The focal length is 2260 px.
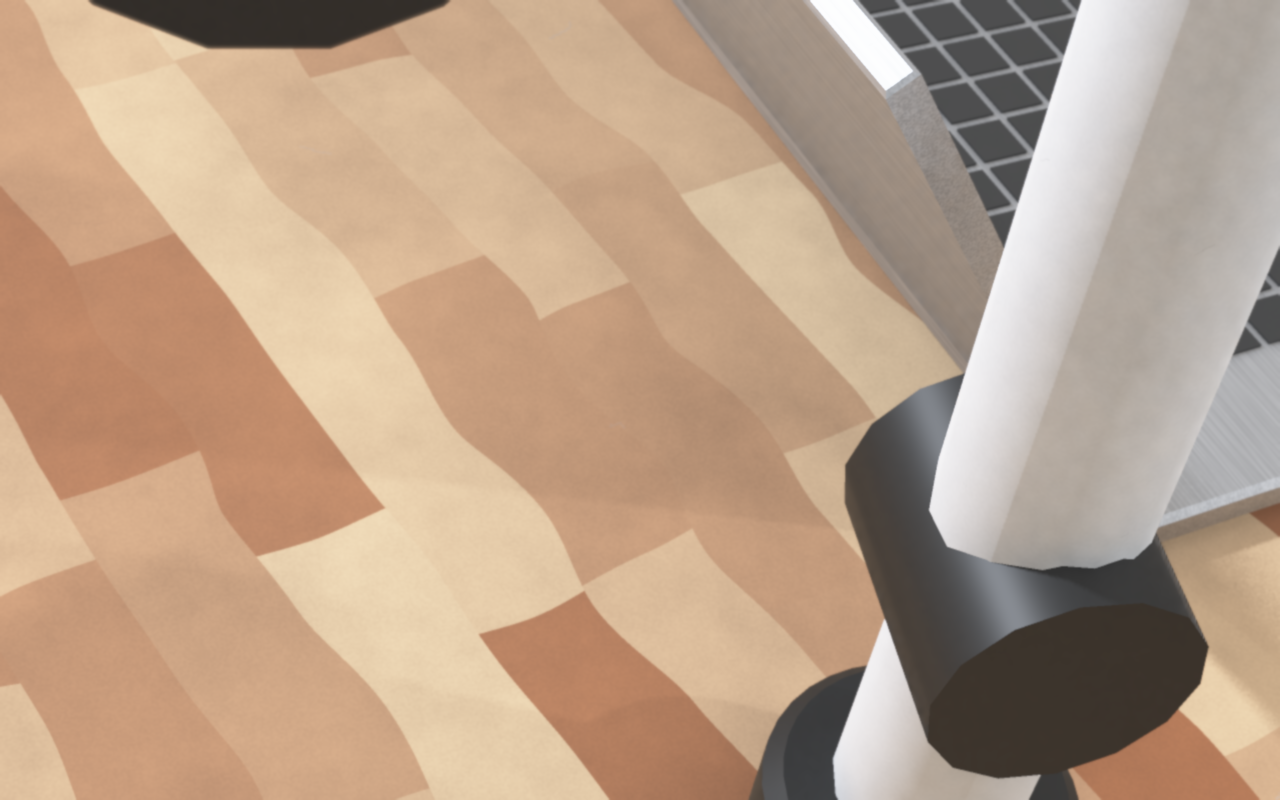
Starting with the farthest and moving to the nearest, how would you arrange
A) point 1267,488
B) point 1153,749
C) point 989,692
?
point 1267,488, point 1153,749, point 989,692

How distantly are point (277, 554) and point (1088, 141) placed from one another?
0.28 meters

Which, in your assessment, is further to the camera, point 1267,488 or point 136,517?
point 1267,488

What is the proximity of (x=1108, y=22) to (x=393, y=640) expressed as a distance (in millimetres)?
272

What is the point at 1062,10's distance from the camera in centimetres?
75.3

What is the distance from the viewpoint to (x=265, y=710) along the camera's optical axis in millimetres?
529

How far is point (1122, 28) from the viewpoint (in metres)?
0.34

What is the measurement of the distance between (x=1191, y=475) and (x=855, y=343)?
101mm

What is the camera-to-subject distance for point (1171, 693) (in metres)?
0.43

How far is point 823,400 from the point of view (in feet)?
2.06

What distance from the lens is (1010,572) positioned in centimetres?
41.4

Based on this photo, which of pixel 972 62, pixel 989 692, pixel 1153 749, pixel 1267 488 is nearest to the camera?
pixel 989 692

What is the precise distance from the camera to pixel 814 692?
514 millimetres

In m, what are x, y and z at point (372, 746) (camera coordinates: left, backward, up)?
(0.062, -0.527, -0.081)

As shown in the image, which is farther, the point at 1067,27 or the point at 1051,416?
the point at 1067,27

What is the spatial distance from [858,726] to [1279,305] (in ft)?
0.83

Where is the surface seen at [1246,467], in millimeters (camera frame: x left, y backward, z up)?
(-166, -617, -18)

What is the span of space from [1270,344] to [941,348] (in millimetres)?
96

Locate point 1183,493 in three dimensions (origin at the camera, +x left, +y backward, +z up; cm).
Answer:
(-14.6, -60.6, -2.5)

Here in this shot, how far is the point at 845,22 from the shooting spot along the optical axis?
0.43m

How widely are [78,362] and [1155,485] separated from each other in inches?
12.20

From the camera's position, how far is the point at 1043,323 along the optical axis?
37.8 centimetres
